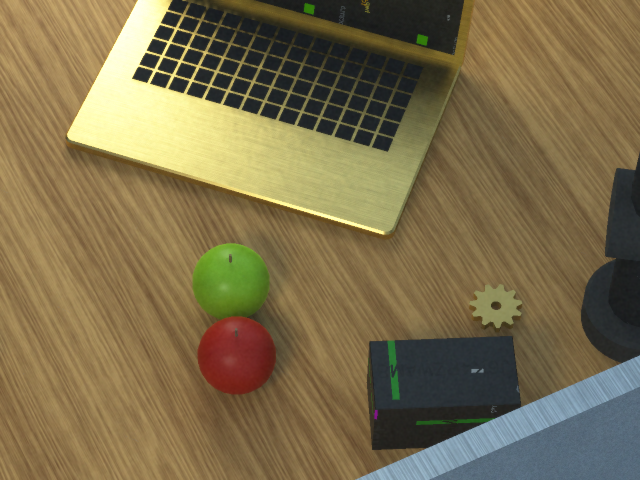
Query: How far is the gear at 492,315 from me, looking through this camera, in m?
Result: about 2.07m
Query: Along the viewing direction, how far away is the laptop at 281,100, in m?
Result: about 2.21m
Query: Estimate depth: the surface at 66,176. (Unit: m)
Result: about 2.17m
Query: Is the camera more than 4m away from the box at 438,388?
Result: no
